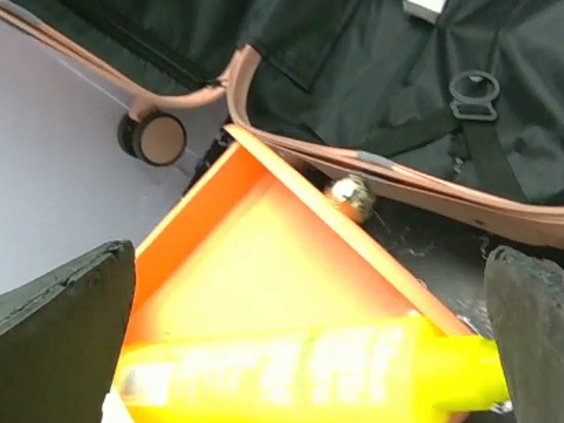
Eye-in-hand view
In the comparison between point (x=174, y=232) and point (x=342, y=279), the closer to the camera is point (x=342, y=279).
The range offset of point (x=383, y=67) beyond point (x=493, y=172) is 5.1 inches.
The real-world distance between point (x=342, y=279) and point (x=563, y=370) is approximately 6.9 inches.
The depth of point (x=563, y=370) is 4.0 inches.
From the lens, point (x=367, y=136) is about 20.7 inches away.
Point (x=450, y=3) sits 20.8 inches from the camera.
